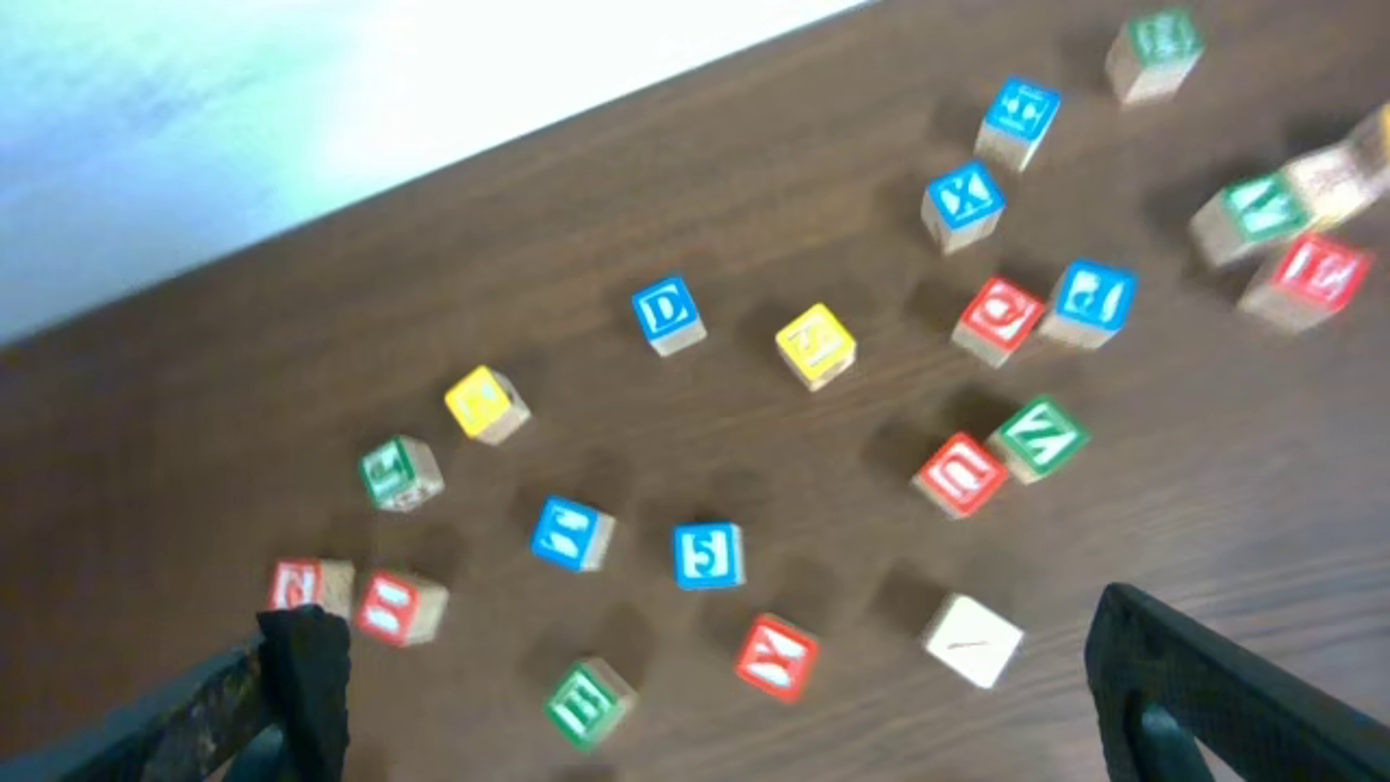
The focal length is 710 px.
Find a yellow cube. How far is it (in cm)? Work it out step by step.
Position in the image: (813, 339)
Endpoints: (795, 319), (837, 372)
Span in the image = sqrt((837 - 795)**2 + (372 - 319)**2) = 68 px
True span ~ 3.5 cm
Depth = focal length * true span / span in the image = 710 * 3.5 / 68 = 36.5 cm
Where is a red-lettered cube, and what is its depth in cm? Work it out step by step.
Position in the image: (963, 474)
Endpoints: (937, 503), (985, 449)
Span in the image = sqrt((985 - 937)**2 + (503 - 449)**2) = 72 px
True span ~ 3.4 cm
Depth = focal length * true span / span in the image = 710 * 3.4 / 72 = 33.5 cm
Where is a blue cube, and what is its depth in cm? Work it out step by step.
Position in the image: (706, 541)
Endpoints: (676, 558), (741, 553)
Span in the image = sqrt((741 - 676)**2 + (558 - 553)**2) = 65 px
True span ~ 3.3 cm
Depth = focal length * true span / span in the image = 710 * 3.3 / 65 = 36.0 cm
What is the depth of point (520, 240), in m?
0.454
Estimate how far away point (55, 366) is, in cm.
50.9
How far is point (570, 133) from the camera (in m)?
0.465
